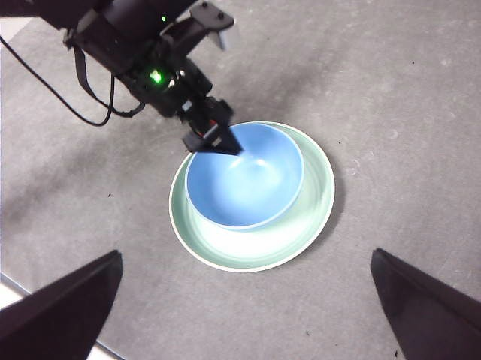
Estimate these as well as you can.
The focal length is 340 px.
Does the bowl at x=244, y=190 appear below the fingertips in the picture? No
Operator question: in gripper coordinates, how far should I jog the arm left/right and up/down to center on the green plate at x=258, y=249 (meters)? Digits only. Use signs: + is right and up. 0.013, -0.144
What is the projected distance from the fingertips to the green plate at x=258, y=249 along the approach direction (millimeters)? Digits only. 229
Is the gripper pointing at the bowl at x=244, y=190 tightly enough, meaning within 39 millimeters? No
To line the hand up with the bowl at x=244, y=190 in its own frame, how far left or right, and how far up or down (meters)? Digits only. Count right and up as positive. -0.003, -0.096
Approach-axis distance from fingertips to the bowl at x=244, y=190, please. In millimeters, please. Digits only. 288
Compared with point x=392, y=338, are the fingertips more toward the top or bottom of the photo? Top
